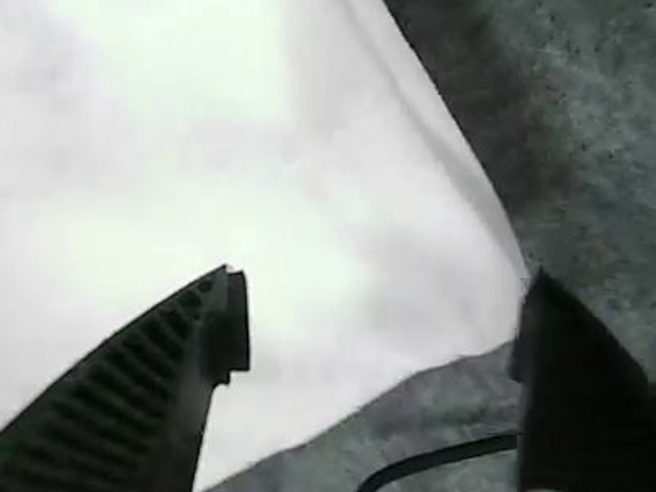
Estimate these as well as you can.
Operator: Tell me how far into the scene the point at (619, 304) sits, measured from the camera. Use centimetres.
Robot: 17.1cm
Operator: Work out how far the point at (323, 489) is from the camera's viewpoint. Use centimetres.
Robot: 20.5cm
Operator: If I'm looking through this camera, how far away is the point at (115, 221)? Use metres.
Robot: 0.188m
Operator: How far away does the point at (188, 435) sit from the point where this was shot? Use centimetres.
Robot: 10.5cm
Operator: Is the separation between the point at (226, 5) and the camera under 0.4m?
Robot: yes
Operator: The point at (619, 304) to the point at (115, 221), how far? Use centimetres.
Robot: 12.2cm
